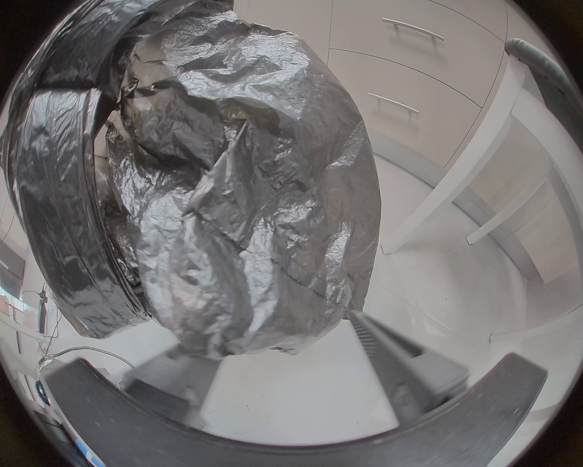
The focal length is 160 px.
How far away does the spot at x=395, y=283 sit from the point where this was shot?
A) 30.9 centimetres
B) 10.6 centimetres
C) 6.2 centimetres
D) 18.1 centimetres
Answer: A)
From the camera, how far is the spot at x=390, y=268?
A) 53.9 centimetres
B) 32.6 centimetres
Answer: B)
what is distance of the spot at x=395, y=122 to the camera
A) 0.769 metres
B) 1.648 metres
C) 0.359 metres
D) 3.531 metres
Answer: C)
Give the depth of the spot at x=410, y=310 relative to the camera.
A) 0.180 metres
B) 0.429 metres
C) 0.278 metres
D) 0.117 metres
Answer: C)
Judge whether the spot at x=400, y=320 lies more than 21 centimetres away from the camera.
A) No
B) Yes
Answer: B)
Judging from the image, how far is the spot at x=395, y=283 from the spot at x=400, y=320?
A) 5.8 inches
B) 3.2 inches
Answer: B)
